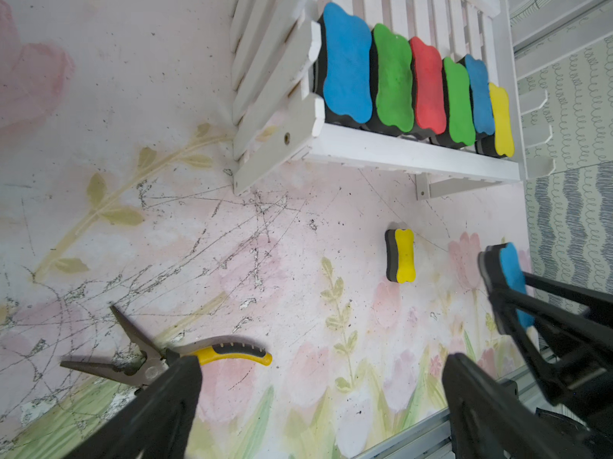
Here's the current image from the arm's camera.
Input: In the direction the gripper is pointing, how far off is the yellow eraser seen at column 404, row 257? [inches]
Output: 9.4 in ahead.
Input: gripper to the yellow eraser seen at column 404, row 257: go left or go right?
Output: Right!
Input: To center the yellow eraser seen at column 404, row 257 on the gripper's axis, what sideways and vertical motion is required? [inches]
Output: It's 4.5 in right and 4.5 in down in the gripper's frame.
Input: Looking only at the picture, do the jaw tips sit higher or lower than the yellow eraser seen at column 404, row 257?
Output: The jaw tips are lower in the picture.
